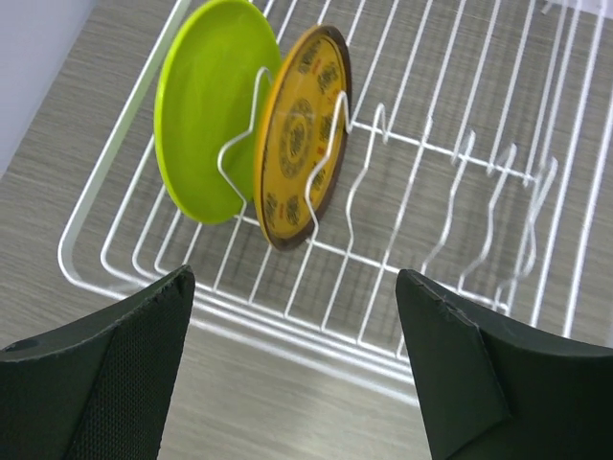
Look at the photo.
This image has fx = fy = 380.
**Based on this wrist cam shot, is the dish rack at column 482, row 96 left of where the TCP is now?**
No.

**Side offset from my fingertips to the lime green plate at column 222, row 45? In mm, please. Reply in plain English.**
The side-to-side move that centers the gripper on the lime green plate at column 222, row 45 is 48 millimetres left.

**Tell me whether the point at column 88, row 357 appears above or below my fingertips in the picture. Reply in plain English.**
In the picture, the point at column 88, row 357 is below the fingertips.

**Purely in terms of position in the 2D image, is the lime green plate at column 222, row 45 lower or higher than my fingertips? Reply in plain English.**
In the 2D image, the lime green plate at column 222, row 45 appears higher than the fingertips.

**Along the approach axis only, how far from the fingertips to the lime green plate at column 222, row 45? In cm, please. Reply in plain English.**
Ignoring sideways offset, the lime green plate at column 222, row 45 is ahead of the fingertips along the gripper's pointing direction by 15.7 centimetres.

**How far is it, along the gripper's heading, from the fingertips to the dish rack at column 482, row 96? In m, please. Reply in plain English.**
Only counting the approach direction, the dish rack at column 482, row 96 is forward of the fingertip plane by 0.237 metres.

